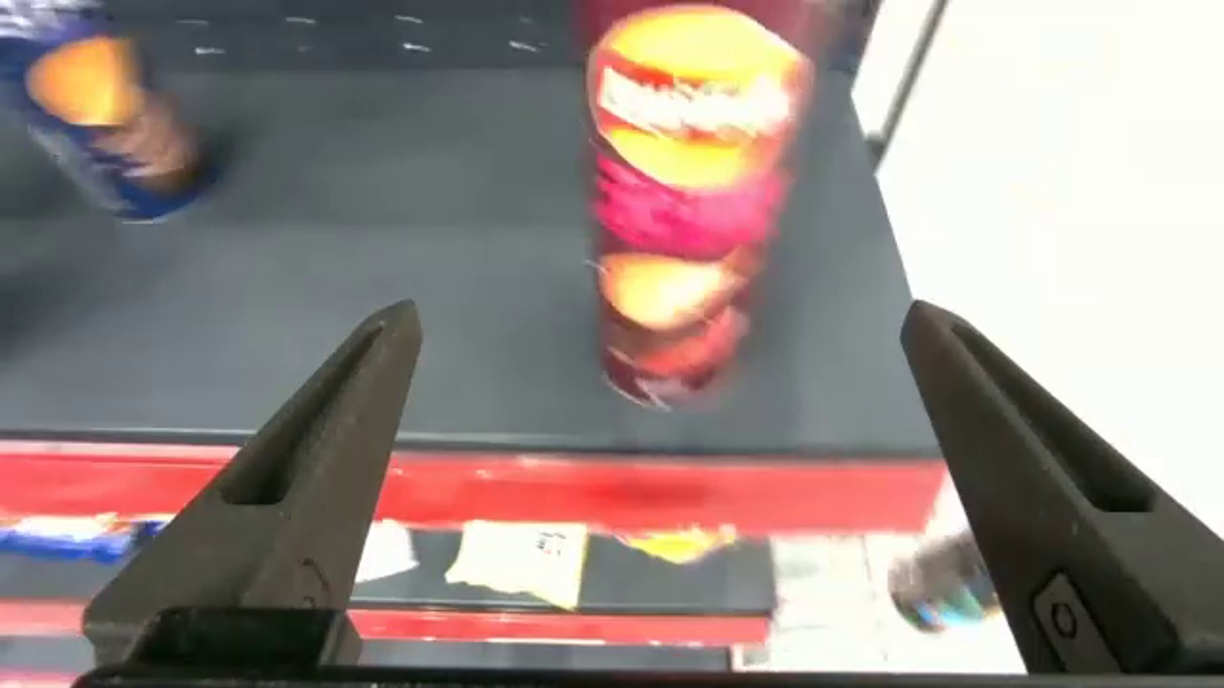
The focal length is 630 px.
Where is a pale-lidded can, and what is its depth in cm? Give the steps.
Position in the image: (104, 123)
Opposite edges: (39, 141), (140, 68)
Span in pixels = sqrt((140 - 39)^2 + (141 - 68)^2) = 125 px
True span: about 6.2 cm
Depth = focal length * true span / span in pixels = 630 * 6.2 / 125 = 31.2 cm
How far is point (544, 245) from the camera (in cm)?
35.1
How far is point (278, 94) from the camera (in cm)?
44.7
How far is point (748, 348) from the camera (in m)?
0.303
